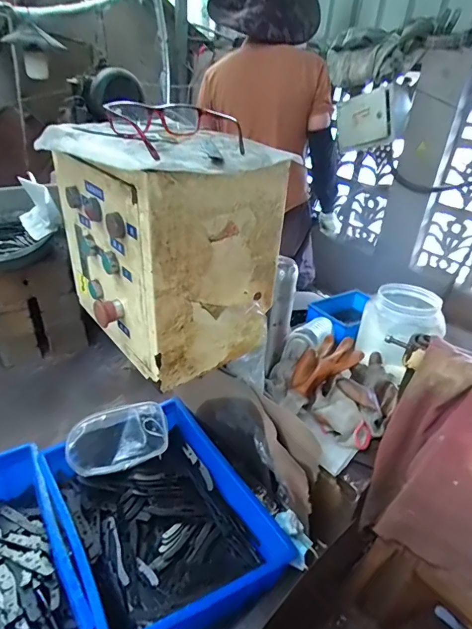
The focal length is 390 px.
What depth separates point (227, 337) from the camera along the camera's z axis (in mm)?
563

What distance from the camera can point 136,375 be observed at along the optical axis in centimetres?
219.6

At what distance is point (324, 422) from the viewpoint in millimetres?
643

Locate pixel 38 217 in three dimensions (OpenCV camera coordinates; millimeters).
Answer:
(-1064, -519, 2102)

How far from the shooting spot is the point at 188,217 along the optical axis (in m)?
0.43

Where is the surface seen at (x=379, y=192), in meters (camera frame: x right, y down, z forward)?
(0.989, -0.842, 2.688)

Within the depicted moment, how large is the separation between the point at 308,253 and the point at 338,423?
4.181 feet

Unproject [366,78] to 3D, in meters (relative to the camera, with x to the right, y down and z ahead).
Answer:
(0.825, -1.490, 2.466)

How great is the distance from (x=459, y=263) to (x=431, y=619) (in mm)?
2183

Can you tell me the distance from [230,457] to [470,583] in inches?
17.81

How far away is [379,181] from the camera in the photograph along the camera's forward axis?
266.8 cm

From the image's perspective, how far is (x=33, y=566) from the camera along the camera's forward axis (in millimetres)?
637

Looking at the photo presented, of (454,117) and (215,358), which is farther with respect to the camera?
(454,117)

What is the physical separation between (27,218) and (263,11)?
1.51m

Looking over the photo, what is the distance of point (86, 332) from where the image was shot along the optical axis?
214.2 cm

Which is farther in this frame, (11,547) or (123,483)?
(123,483)

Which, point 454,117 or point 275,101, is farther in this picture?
point 454,117

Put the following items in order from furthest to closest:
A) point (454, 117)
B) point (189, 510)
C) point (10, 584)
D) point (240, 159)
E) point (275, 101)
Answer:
point (454, 117) > point (275, 101) > point (189, 510) > point (10, 584) > point (240, 159)

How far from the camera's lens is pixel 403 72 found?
2.33 m

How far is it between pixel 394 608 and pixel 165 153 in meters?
0.69

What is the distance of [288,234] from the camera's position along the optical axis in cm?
168.6

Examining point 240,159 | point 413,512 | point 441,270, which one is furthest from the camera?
point 441,270

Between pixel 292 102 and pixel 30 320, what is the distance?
1.63 meters
